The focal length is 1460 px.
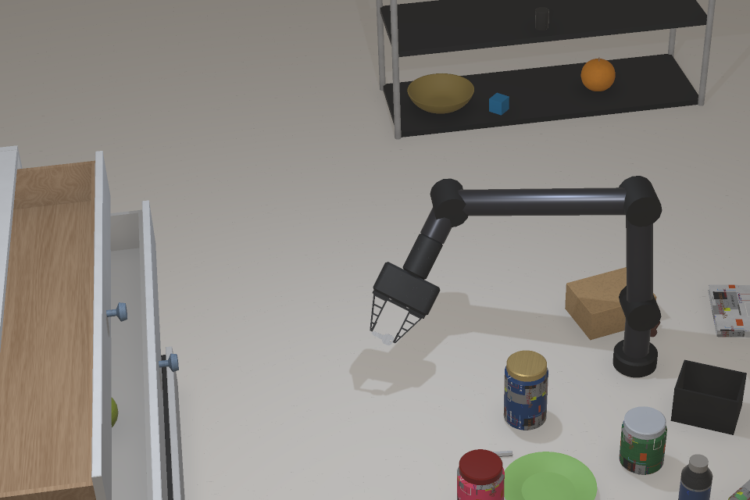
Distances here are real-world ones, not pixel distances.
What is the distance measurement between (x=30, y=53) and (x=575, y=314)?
67.66 inches

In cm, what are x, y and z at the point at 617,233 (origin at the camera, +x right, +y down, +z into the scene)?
(50.2, -3.5, 301.3)

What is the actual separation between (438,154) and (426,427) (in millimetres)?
897

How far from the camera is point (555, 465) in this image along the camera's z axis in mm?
2460

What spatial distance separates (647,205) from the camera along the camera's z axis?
7.959 ft

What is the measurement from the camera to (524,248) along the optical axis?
2983 millimetres

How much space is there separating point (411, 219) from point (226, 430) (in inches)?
28.37

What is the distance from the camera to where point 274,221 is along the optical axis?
10.147 feet

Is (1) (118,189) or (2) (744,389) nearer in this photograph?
(2) (744,389)

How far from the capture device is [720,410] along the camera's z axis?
2.497 m

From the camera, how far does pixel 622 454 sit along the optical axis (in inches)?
96.34

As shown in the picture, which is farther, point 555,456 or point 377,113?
point 377,113

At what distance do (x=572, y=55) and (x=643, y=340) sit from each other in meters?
1.210

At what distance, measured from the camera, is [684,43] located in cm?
366.2

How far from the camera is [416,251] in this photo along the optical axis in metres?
2.558

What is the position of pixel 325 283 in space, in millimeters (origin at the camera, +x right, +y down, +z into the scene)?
(-99, 68, 2909)

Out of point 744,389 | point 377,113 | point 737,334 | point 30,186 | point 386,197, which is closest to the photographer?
point 30,186
